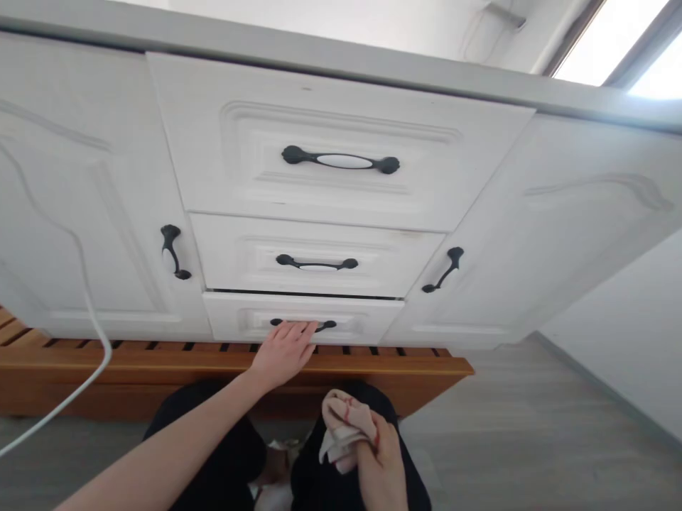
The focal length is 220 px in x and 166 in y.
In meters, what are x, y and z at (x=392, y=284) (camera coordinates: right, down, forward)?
(0.098, 0.075, 0.450)

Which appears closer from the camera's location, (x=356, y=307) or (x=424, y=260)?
(x=424, y=260)

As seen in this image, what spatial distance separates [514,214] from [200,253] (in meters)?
0.51

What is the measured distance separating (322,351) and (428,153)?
0.64 m

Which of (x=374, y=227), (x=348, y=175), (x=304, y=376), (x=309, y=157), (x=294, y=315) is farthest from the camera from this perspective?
(x=304, y=376)

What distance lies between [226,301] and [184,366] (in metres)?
0.27

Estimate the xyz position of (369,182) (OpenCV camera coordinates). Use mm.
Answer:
(35, -123, 280)

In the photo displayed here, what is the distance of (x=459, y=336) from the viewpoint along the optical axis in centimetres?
65.6

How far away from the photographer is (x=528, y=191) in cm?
34.7

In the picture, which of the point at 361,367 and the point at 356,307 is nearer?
the point at 356,307

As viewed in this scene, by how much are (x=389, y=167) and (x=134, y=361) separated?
2.432ft

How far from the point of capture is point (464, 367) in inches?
25.70

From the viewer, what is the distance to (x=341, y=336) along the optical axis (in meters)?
0.53

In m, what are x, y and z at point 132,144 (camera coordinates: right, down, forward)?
(-0.233, -0.166, 0.218)

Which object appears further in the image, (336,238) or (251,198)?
(336,238)

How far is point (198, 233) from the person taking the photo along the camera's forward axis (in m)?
0.31

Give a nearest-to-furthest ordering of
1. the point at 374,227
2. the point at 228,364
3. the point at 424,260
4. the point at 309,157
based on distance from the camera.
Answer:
the point at 309,157, the point at 374,227, the point at 424,260, the point at 228,364

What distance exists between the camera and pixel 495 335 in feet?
2.24

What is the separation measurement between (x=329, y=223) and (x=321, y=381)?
0.59 m

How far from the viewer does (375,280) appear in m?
0.43

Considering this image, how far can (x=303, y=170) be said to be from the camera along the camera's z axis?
0.26 meters

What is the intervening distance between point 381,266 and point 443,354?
19.90 inches

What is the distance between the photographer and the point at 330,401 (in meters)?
0.34
